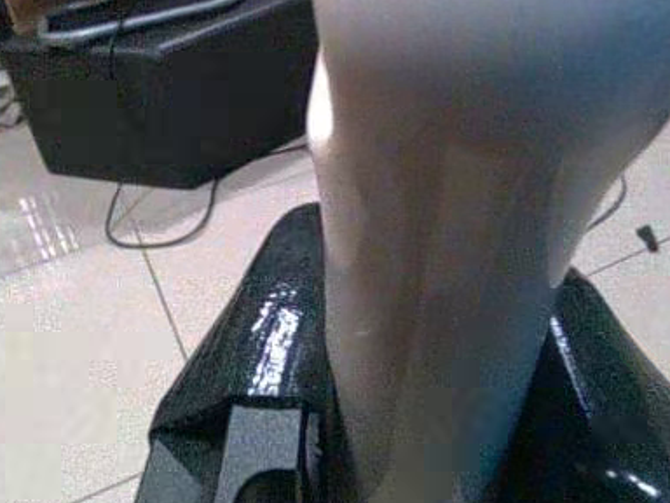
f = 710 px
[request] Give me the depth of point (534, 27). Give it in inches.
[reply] roughly 2.0 inches
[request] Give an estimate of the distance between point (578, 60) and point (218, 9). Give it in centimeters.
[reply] roughly 129.4 centimeters
